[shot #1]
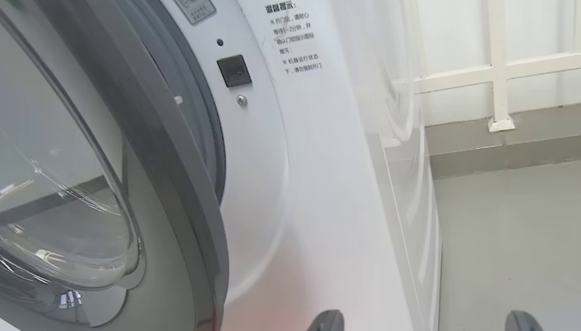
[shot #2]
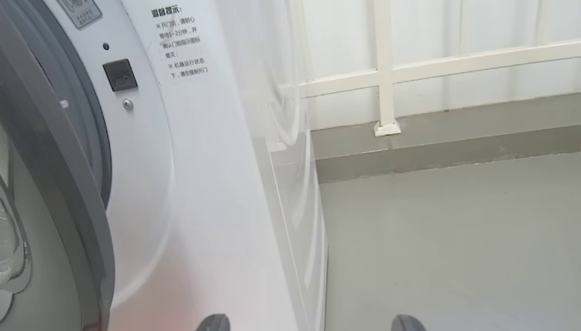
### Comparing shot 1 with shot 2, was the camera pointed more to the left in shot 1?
yes

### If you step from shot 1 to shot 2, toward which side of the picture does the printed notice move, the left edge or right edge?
left edge

